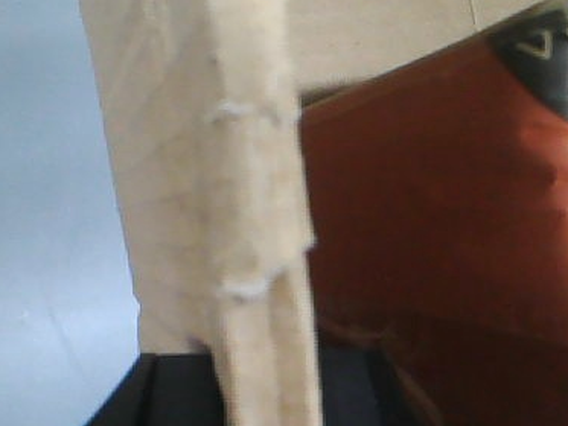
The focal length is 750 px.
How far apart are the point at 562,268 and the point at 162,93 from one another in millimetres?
68

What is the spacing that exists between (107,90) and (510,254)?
3.97 inches

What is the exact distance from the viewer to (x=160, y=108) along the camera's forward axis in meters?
0.110

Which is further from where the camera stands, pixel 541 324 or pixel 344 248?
pixel 344 248

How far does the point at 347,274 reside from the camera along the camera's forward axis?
8.30 inches

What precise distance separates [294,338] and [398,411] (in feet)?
0.060

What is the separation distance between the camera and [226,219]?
81 millimetres

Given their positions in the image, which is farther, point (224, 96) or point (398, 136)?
point (398, 136)

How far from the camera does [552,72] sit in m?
0.120

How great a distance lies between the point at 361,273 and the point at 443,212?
0.196ft

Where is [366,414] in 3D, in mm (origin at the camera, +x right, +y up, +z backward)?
(9, -23, -88)

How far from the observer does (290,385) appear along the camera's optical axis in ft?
0.264

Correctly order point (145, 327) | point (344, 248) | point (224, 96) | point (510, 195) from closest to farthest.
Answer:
point (224, 96)
point (510, 195)
point (145, 327)
point (344, 248)

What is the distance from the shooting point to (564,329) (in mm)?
124

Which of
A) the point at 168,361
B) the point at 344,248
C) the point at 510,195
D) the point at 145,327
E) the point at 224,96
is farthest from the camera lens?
the point at 344,248

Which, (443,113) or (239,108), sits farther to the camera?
(443,113)

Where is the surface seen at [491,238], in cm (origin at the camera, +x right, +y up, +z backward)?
(3.6, -0.4, -13.4)

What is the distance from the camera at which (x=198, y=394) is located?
0.297 ft

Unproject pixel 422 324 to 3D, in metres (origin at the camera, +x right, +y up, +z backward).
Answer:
(0.030, -0.025, -0.169)

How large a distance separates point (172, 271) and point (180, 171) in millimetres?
20

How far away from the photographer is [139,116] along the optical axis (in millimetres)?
134

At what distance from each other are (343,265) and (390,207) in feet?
0.142

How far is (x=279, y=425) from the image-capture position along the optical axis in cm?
7.9
